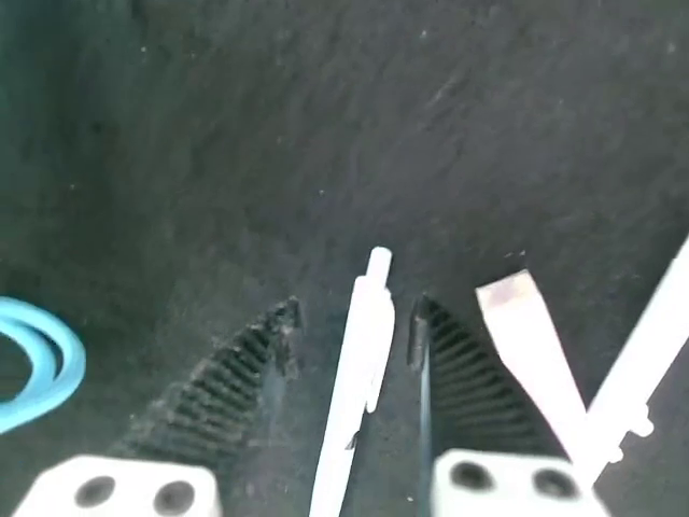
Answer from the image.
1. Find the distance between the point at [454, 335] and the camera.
11.6 cm
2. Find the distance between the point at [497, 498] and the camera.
7.4 cm
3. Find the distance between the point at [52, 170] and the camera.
13.5 cm
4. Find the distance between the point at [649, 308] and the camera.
14.3 cm
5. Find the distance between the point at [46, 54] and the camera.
12.3 cm
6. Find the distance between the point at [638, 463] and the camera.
17.1 cm
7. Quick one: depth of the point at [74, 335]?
15.7 cm
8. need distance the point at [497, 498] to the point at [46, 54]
13.9 cm
